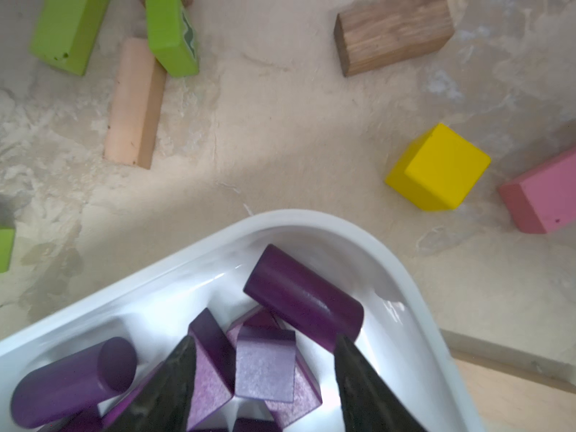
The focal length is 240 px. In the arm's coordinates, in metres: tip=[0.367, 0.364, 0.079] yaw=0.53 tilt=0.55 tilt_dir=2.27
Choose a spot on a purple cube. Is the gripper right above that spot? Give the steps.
Purple cube: pixel (265, 369)
Going straight down, the gripper lands at: (275, 318)
Offset right in the picture ≈ -0.005 m
Offset up in the picture ≈ -0.023 m
Picture right, in the arm's axes = (cos(yaw), sin(yaw)) = (cos(0.53), sin(0.53)) = (0.863, 0.506)
Picture up, in the arm's axes = (-sin(yaw), cos(yaw)) = (-0.506, 0.863)
Move = offset right * picture right + offset up * picture up = -0.005 * (0.863, 0.506) + (-0.023) * (-0.506, 0.863) = (0.007, -0.022) m
Goal = tip + move = (0.367, 0.364) + (0.007, -0.022) = (0.374, 0.342) m
Length of the move = sqrt(0.007^2 + (-0.022)^2) = 0.023 m
Lined up (within 0.02 m)? 0.023 >= 0.02, so no
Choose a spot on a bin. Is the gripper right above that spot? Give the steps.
Bin: pixel (407, 286)
Going straight down, the gripper lands at: (275, 318)
Offset right in the picture ≈ 0.052 m
Offset up in the picture ≈ 0.027 m
Picture right, in the arm's axes = (cos(yaw), sin(yaw)) = (cos(0.53), sin(0.53)) = (0.863, 0.506)
Picture up, in the arm's axes = (-sin(yaw), cos(yaw)) = (-0.506, 0.863)
Move = offset right * picture right + offset up * picture up = 0.052 * (0.863, 0.506) + 0.027 * (-0.506, 0.863) = (0.031, 0.050) m
Goal = tip + move = (0.367, 0.364) + (0.031, 0.050) = (0.398, 0.414) m
Length of the move = sqrt(0.031^2 + 0.050^2) = 0.059 m
Lined up (within 0.02 m)? 0.059 >= 0.02, so no
